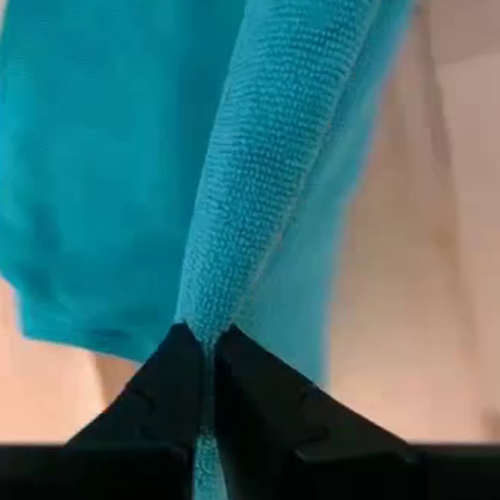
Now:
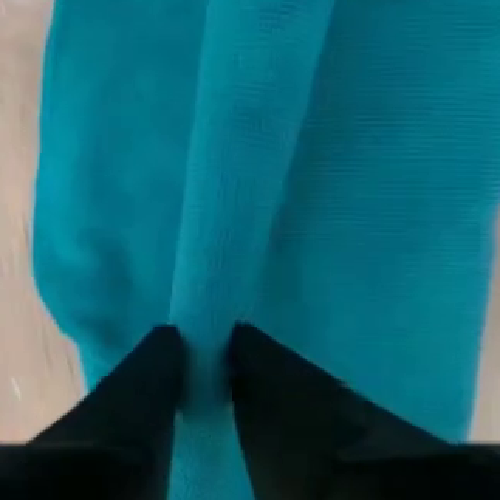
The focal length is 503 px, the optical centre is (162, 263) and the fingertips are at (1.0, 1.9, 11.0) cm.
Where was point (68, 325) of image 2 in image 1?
[10, 275]
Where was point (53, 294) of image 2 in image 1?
out of view
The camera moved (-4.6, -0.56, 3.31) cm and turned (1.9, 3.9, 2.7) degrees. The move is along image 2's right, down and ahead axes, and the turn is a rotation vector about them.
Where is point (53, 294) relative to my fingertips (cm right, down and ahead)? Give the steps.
Same point in image 1: out of view, so can't triangulate
Depth by eye ≈ 15.6 cm
Right of the camera = (x − centre x) × depth / focal length = (53 − 162) × 15.6 / 503 = -3.4 cm
Down from the camera = (y − centre y) × depth / focal length = (294 − 263) × 15.6 / 503 = 1.0 cm
From the fingertips = (right, down, depth) − fingertips = (-3.4, 1.0, 15.6) − (1.0, 1.9, 11.0) = (-4.4, -0.9, 4.6) cm
Between the fingers? no
